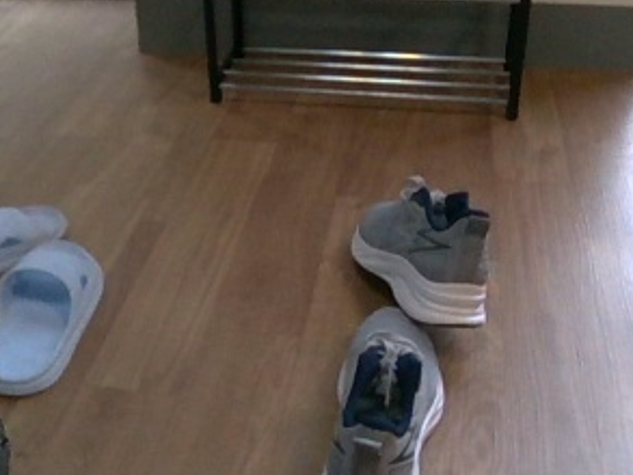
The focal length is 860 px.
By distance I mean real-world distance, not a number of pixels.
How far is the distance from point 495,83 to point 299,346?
832 millimetres

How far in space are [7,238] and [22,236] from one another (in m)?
0.021

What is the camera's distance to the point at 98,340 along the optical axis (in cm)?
92.8

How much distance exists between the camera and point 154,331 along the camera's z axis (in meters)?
0.937

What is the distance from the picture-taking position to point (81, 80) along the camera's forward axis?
61.60 inches

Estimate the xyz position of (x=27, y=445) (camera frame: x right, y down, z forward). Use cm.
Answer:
(-27.3, 19.7, 79.9)

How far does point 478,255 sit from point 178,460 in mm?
383

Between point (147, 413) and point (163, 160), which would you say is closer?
point (147, 413)

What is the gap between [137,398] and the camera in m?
0.849

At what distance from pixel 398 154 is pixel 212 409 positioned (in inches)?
23.74

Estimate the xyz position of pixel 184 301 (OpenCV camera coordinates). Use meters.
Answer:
(-0.152, 0.074, 0.988)

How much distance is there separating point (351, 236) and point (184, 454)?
419mm

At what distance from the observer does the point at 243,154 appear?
130.7cm

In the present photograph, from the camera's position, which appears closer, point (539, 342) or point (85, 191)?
point (539, 342)

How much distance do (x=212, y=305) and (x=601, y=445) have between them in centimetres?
43.9

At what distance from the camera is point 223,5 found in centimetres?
166.3

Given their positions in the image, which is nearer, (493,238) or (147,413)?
(147,413)

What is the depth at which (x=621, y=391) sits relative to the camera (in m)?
0.856

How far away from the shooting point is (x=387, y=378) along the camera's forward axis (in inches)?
28.70

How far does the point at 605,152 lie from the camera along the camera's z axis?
4.327 feet

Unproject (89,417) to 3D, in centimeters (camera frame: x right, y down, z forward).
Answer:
(-22.0, 17.5, 82.5)
